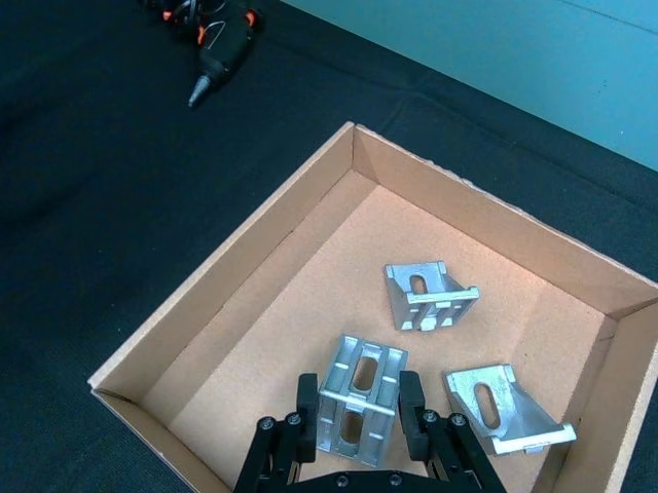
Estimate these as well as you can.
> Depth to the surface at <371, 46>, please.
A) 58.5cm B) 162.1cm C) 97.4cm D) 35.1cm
D) 35.1cm
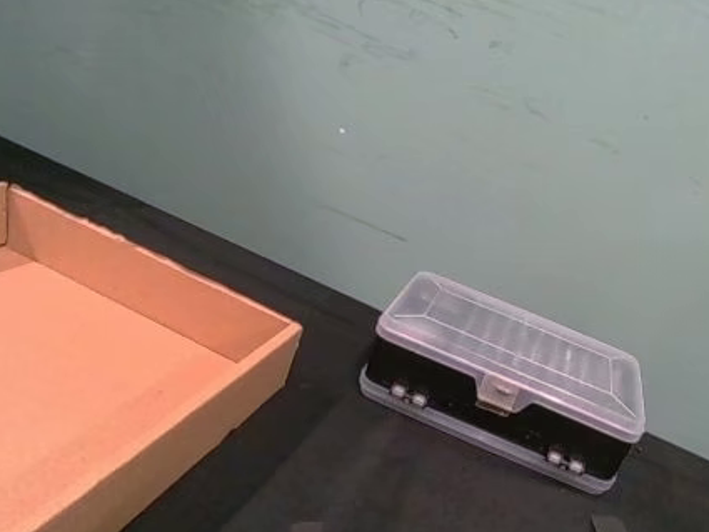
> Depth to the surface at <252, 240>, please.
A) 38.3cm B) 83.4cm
B) 83.4cm
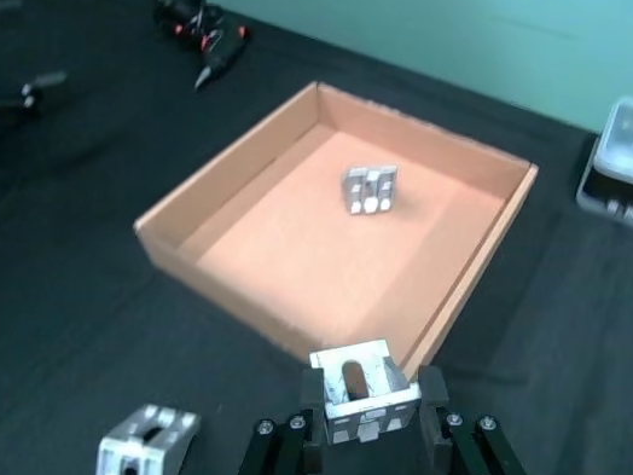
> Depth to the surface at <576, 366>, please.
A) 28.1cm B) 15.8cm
A) 28.1cm
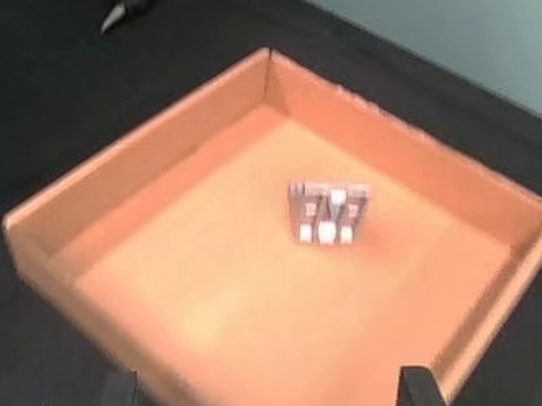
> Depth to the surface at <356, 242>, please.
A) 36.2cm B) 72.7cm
A) 36.2cm
